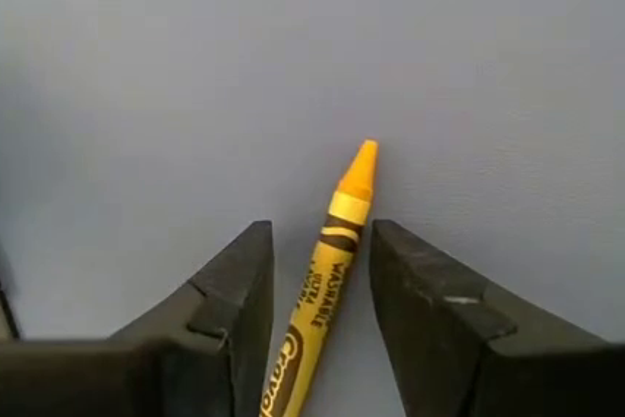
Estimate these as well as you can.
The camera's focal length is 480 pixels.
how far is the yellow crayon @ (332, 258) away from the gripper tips 0.6 cm
